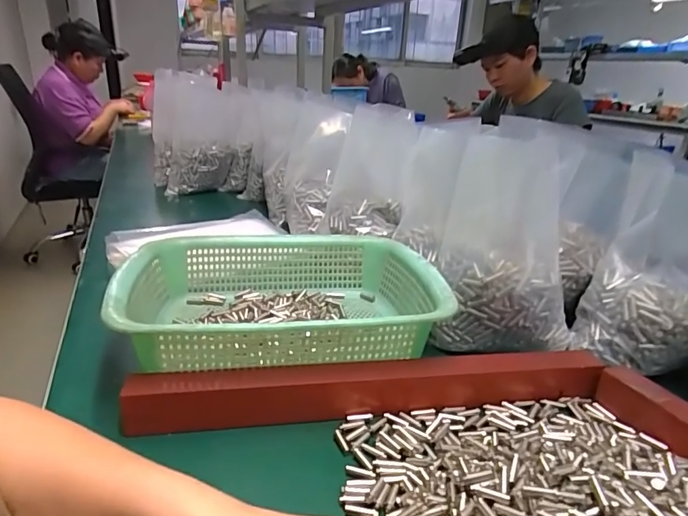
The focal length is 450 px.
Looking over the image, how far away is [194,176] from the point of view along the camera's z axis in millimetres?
952

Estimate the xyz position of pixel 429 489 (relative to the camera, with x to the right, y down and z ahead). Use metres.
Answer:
(0.056, 0.151, 0.293)

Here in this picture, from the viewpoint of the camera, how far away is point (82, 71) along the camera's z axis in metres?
1.969

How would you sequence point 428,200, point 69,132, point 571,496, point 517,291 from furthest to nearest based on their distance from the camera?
point 69,132 > point 428,200 > point 517,291 > point 571,496

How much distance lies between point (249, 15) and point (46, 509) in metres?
1.727

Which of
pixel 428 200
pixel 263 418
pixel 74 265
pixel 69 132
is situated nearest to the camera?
pixel 263 418

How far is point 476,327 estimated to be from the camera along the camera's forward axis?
0.445m

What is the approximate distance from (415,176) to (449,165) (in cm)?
5.3

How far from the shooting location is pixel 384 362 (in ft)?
1.252

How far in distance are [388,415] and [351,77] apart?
220.4 centimetres

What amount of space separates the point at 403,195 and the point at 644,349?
1.056ft

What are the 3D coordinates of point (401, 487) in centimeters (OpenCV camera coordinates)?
(3.9, 15.4, 30.1)

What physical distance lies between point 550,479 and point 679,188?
270 mm

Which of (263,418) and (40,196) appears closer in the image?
(263,418)

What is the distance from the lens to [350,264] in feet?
1.844

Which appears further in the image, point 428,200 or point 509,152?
point 428,200

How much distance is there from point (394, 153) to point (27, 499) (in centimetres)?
51.7

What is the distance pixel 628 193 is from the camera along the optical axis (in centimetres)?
45.5

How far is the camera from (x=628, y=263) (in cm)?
45.6

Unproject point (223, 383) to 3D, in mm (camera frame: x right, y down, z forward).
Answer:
(-91, 95, 339)

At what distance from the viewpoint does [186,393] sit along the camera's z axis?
1.079 feet

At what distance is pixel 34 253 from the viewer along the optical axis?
2.291m
